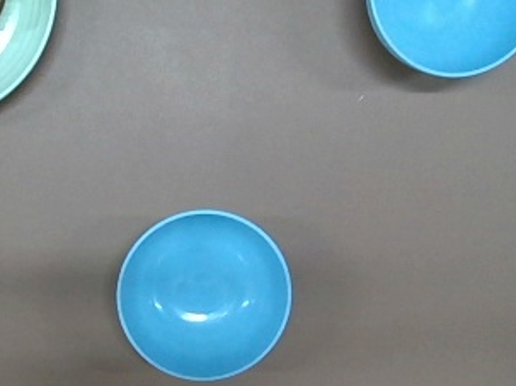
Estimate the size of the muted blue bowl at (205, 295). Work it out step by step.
Actual size: about 13.5 cm
Edge pixels: (116, 295), (292, 295)
Size in pixels = 292 - 116 = 176 px
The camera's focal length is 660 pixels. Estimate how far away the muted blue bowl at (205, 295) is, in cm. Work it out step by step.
Distance from the camera = focal length * actual size / size in pixels = 660 * 13.5 / 176 = 50.6 cm
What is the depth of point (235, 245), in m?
0.525
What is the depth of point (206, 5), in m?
0.511
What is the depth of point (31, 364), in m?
0.562
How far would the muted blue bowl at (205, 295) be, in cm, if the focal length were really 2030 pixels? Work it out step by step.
Distance from the camera = focal length * actual size / size in pixels = 2030 * 13.5 / 176 = 155.7 cm
